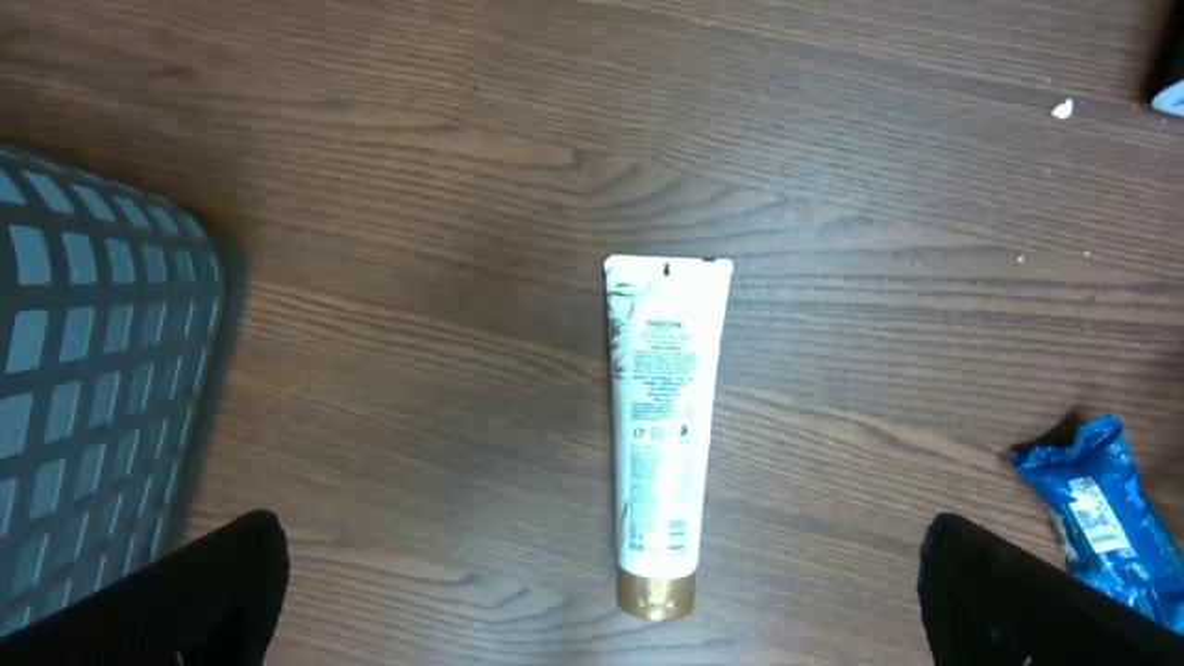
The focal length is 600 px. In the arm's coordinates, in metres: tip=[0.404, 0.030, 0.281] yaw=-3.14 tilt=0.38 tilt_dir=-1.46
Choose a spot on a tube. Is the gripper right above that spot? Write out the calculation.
Tube: at (668, 293)
Where the gripper would land: (613, 358)
Gap right in the picture: about 0.033 m
Gap up in the picture: about 0.039 m
Picture right, in the arm's axes = (cos(yaw), sin(yaw)) = (cos(-3.14), sin(-3.14)) = (-1.000, -0.002)
Picture up, in the arm's axes = (-sin(yaw), cos(yaw)) = (0.002, -1.000)
Move = gap right * picture right + gap up * picture up = 0.033 * (-1.000, -0.002) + 0.039 * (0.002, -1.000) = (-0.033, -0.039) m
Goal = tip + move = (0.404, 0.030) + (-0.033, -0.039) = (0.371, -0.009) m
Distance to move = sqrt((-0.033)^2 + (-0.039)^2) = 0.051 m
Lined up (within 0.02 m)? 0.051 >= 0.02, so no
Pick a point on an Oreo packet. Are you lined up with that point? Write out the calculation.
Oreo packet: at (1116, 539)
Where the gripper would land: (613, 358)
Gap right in the picture: about 0.289 m
Gap up in the picture: about -0.097 m
Picture right, in the arm's axes = (cos(yaw), sin(yaw)) = (cos(-3.14), sin(-3.14)) = (-1.000, -0.002)
Picture up, in the arm's axes = (-sin(yaw), cos(yaw)) = (0.002, -1.000)
Move = gap right * picture right + gap up * picture up = 0.289 * (-1.000, -0.002) + (-0.097) * (0.002, -1.000) = (-0.289, 0.096) m
Goal = tip + move = (0.404, 0.030) + (-0.289, 0.096) = (0.115, 0.126) m
Distance to move = sqrt((-0.289)^2 + 0.096^2) = 0.305 m
Lined up (within 0.02 m)? 0.305 >= 0.02, so no
